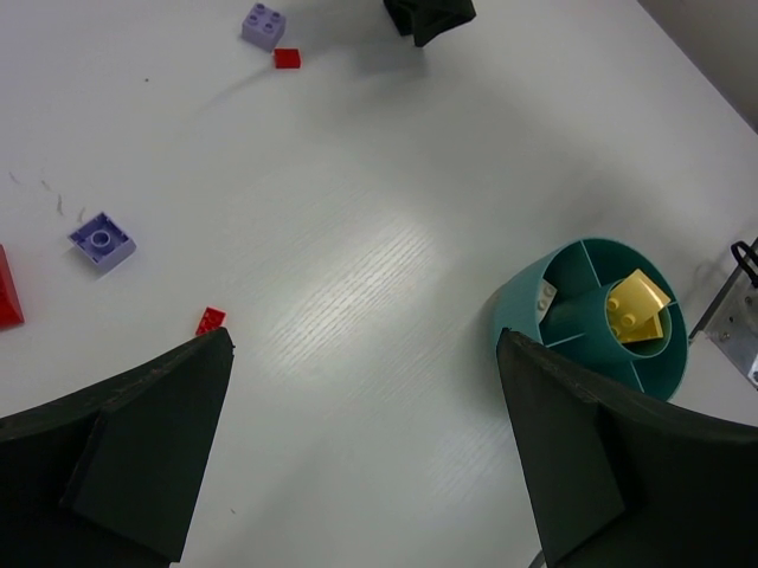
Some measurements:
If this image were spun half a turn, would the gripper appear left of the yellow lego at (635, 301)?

no

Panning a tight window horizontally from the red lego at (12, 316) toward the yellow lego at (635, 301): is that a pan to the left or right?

right

